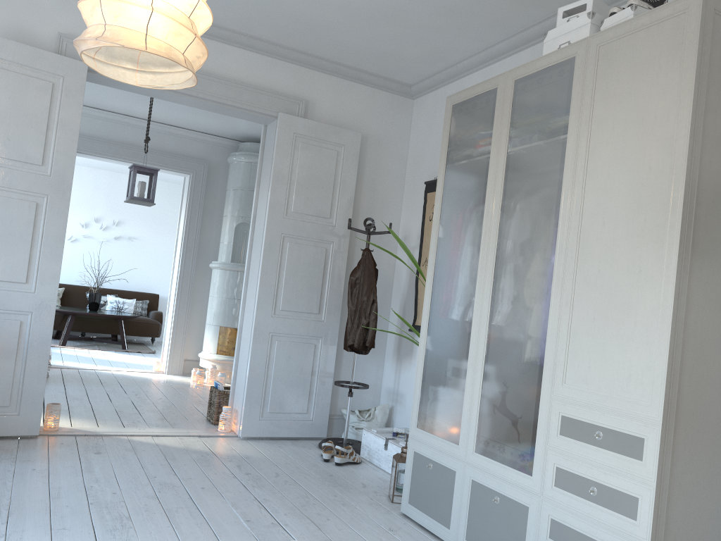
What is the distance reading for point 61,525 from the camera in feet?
8.42

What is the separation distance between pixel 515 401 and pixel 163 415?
273 cm

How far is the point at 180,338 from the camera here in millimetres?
7195

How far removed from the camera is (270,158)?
4592mm

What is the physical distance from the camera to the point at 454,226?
231 inches

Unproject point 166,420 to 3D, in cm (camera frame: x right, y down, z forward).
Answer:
(-147, 105, 473)

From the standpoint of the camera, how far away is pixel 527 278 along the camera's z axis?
15.7 feet

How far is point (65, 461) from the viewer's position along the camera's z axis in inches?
136

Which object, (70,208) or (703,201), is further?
(70,208)

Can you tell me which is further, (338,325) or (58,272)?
(338,325)

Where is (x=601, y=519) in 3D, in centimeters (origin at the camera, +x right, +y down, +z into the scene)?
(81, 80, 211)

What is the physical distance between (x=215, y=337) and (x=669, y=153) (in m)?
5.65

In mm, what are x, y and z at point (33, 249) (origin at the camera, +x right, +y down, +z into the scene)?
(-1979, -199, 3778)

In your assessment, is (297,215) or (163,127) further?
(163,127)

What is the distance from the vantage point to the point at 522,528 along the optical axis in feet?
7.99

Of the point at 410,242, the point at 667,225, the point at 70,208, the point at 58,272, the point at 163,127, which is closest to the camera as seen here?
the point at 667,225

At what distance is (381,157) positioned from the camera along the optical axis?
496cm

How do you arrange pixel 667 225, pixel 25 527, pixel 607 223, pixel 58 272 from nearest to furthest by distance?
pixel 667 225, pixel 607 223, pixel 25 527, pixel 58 272

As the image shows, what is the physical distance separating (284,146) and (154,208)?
23.3ft

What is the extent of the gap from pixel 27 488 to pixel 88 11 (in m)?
2.33

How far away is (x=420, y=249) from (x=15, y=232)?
2.68 meters

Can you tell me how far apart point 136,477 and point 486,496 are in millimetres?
1846

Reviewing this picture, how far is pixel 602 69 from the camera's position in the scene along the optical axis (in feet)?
7.71
